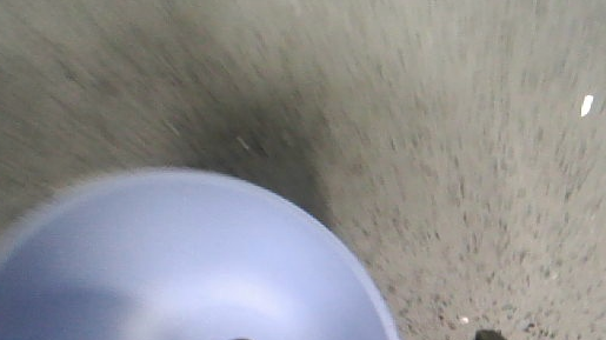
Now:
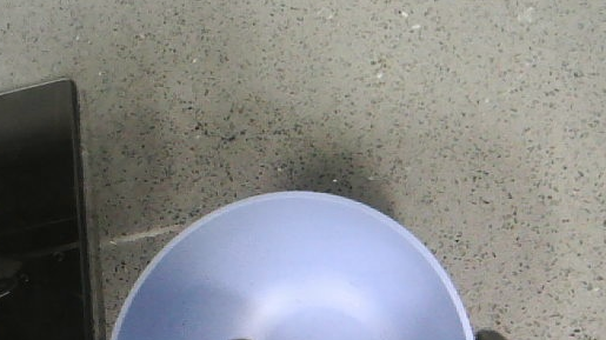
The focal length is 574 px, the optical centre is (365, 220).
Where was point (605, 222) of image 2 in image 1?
[567, 195]
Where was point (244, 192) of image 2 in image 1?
[128, 158]
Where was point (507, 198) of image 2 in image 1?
[454, 165]
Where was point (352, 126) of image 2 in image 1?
[263, 72]
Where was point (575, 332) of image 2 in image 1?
[530, 327]
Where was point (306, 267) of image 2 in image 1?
[205, 259]
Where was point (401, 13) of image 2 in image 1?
out of view
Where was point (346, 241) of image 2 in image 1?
[247, 235]
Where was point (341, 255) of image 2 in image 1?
[245, 248]
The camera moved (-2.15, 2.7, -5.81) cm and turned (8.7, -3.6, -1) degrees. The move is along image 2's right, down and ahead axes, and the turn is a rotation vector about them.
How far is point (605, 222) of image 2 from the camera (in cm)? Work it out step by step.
Same point in image 1: (567, 195)
Lens distortion: small
Without the rotation = (567, 195) rotated by (-8.7, 3.6, 1) degrees = (609, 287)
Shift in y = 287 − 222 = 65 px
Pixels from centre = 287 − 220 = 67 px
Depth = (focal length × move down − pixels from centre × move ahead) / shift = (574 × 2.7 − 67 × (-5.81)) / 65 = (1549.8 − (-389.27)) / 65 = 1939.07 / 65 = 29.8 cm
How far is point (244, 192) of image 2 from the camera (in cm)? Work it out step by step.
Same point in image 1: (128, 158)
Lens distortion: small
Without the rotation = (128, 158) rotated by (-8.7, 3.6, 1) degrees = (171, 242)
Shift in x = 171 − 244 = -73 px
Pixels from centre = 171 − 365 = -194 px
Depth = (focal length × move right − pixels from centre × move ahead) / shift = (574 × (-2.15) − (-194) × (-5.81)) / (-73) = (-1234.1 − 1127.14) / (-73) = -2361.24 / (-73) = 32.3 cm
